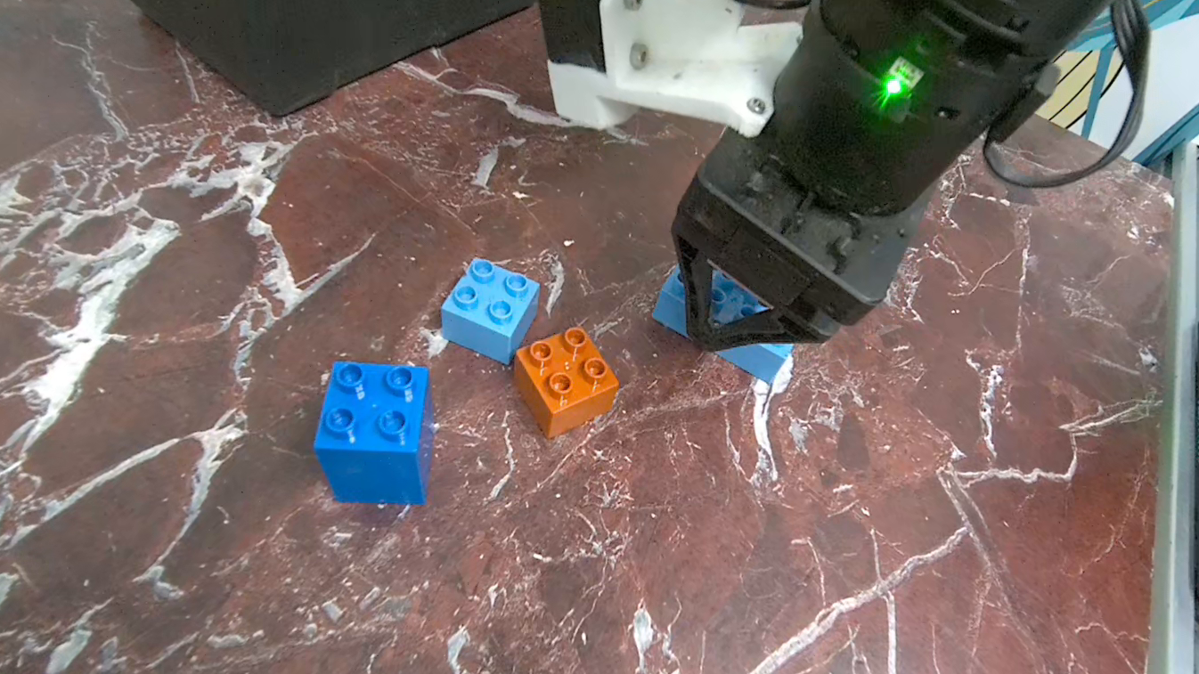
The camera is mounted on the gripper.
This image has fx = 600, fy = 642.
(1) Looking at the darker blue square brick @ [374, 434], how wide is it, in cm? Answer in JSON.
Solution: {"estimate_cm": 3.3}
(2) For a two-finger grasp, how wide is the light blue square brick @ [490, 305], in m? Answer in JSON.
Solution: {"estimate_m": 0.036}
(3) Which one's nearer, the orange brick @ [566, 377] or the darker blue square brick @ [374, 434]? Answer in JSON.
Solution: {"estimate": "darker blue square brick"}
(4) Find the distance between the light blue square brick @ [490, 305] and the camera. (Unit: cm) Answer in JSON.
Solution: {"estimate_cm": 25.1}
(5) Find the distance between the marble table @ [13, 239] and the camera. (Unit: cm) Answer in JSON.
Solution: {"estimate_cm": 25.7}
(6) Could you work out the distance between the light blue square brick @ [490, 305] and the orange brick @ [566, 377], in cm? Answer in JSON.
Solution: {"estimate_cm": 4.5}
